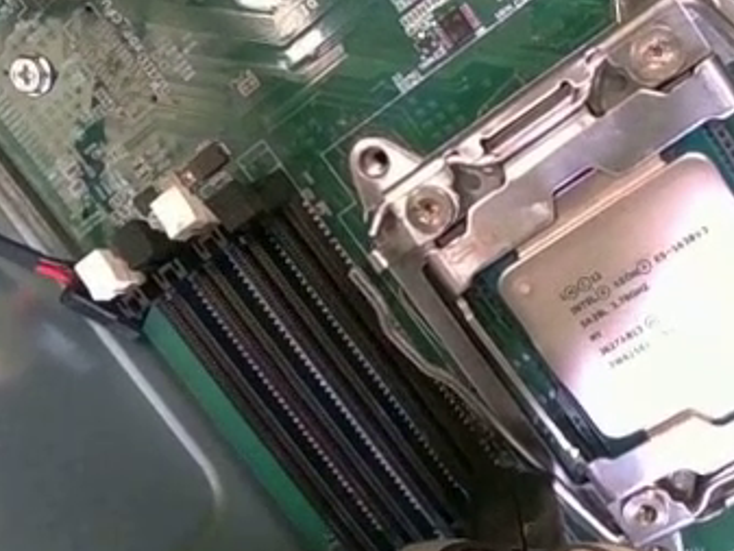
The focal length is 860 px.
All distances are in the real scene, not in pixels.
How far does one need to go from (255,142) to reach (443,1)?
0.044 meters

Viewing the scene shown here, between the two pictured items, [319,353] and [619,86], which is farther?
[319,353]

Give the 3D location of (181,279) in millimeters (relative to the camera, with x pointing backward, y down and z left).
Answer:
(-170, 1, 36)

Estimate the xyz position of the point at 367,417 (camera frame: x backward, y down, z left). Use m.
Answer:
(-0.172, 0.028, 0.000)

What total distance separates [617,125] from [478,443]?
6.8 cm

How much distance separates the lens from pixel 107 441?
0.540 ft

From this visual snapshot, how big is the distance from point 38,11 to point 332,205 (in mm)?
68

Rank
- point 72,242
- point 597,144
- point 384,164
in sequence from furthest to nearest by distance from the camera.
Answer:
point 72,242 → point 384,164 → point 597,144

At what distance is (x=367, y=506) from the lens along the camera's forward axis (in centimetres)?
17.9

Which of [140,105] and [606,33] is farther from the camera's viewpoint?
[140,105]

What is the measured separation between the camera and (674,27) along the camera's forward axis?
0.133m

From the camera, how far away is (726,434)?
149mm

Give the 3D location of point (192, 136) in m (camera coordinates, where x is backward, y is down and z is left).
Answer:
(-0.168, -0.027, 0.033)

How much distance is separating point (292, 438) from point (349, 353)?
2.3cm

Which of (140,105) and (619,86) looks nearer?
(619,86)

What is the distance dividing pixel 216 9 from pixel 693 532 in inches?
5.30

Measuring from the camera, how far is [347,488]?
178 mm

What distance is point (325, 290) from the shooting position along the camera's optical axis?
0.167 meters

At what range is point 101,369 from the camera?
0.568ft

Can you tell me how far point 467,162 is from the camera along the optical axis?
150mm

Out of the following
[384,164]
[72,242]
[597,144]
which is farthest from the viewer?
[72,242]

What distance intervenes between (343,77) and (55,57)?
0.191 ft

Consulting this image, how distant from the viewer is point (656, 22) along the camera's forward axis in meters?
0.134
